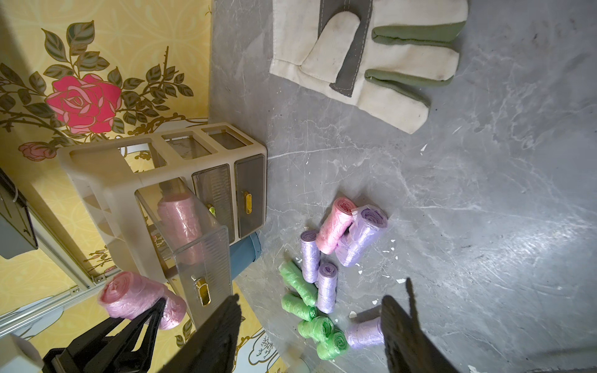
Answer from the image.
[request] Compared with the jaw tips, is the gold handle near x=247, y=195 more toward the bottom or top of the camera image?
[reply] Top.
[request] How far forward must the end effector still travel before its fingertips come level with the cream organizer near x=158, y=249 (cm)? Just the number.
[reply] 20.7
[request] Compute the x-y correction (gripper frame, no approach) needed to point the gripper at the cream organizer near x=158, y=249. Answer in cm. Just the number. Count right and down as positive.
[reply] -24.8, +15.6
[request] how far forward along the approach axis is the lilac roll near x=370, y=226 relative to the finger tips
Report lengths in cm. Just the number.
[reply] 16.3
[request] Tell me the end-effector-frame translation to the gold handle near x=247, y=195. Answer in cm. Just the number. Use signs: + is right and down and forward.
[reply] -12.0, +11.7, +31.5
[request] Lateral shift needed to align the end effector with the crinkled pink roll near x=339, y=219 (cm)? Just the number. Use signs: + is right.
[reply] +4.8
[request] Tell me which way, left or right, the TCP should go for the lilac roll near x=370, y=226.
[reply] right
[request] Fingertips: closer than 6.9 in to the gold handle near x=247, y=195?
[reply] No.
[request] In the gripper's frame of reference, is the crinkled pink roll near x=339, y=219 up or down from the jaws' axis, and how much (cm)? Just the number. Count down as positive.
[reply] +9.1
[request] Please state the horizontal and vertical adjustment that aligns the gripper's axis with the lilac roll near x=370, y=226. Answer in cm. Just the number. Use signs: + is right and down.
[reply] +8.3, +7.7
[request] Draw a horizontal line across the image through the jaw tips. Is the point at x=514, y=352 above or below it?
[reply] Below.
